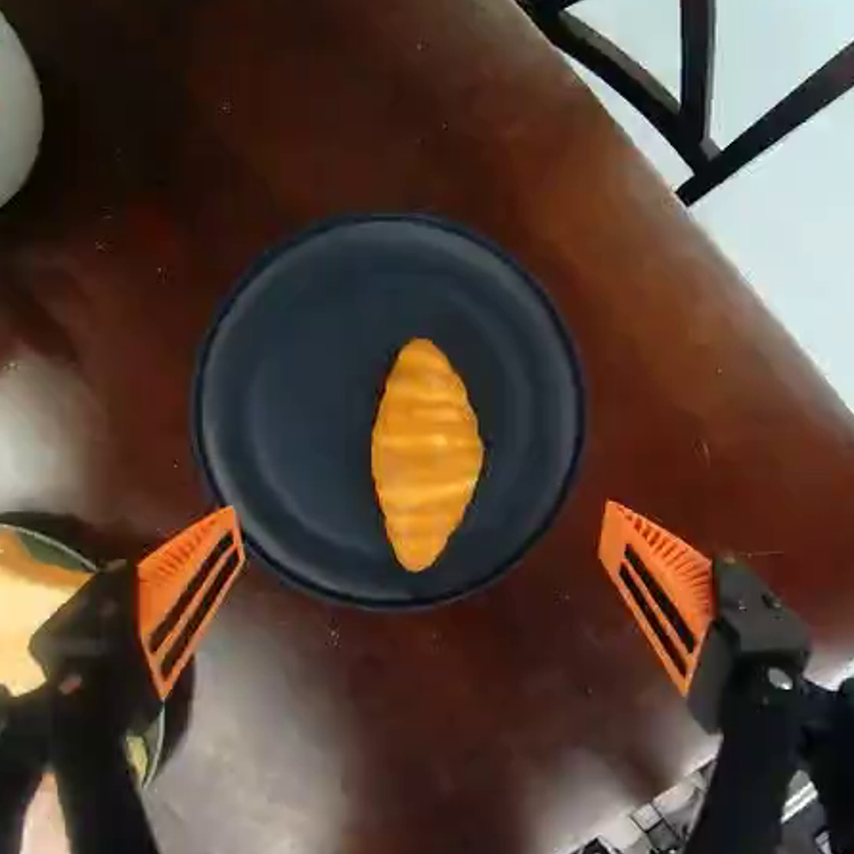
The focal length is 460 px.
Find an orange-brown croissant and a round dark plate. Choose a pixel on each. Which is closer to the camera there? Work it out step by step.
Orange-brown croissant: pixel (426, 452), depth ≈ 26.6 cm
Round dark plate: pixel (290, 408), depth ≈ 31.4 cm
Comparison: 26.6 < 31.4
Answer: orange-brown croissant
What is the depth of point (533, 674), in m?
0.321
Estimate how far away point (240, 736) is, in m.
0.343
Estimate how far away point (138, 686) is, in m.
0.114
